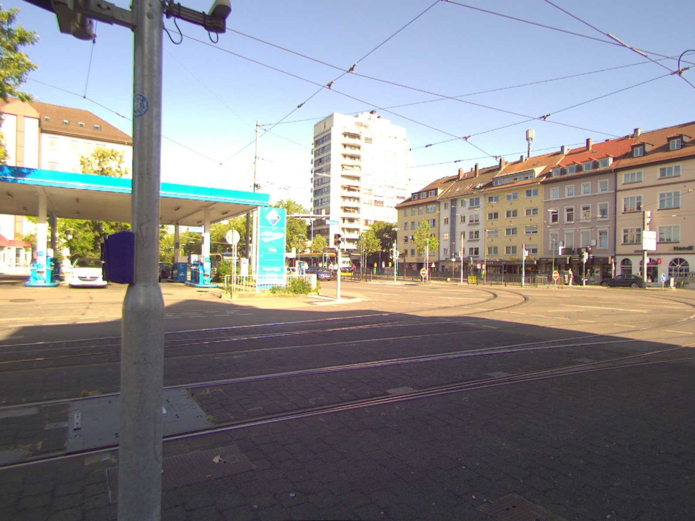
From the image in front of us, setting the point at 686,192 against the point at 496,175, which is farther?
the point at 496,175

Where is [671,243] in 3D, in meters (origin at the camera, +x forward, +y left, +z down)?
(51.06, -37.40, -1.91)

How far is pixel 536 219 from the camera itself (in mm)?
65413

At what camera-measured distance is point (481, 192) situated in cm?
7387

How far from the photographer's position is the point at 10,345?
21.7 ft

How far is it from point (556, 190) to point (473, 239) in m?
16.0

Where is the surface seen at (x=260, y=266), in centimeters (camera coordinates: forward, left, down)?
(1952, 400, 28)

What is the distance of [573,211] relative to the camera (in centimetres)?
6073

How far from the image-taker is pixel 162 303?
14.7 meters

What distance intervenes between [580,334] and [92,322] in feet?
35.4

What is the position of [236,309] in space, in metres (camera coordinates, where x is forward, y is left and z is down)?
(13.42, 3.54, 1.50)

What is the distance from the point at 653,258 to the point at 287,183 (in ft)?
149

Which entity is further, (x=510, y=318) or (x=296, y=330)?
(x=510, y=318)

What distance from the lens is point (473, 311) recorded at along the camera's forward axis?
13111 mm

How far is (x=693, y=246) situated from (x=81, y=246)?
6635 centimetres

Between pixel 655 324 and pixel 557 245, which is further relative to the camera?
pixel 557 245

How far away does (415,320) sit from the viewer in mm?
10664

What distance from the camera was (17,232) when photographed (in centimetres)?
4009

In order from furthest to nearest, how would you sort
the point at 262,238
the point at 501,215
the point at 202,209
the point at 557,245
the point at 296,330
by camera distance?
the point at 501,215
the point at 557,245
the point at 202,209
the point at 262,238
the point at 296,330

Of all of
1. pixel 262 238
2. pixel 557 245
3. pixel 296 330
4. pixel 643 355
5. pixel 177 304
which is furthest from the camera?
pixel 557 245

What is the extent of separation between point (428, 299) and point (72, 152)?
5499 cm

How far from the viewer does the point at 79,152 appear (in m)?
49.0

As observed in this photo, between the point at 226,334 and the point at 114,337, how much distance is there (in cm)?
196
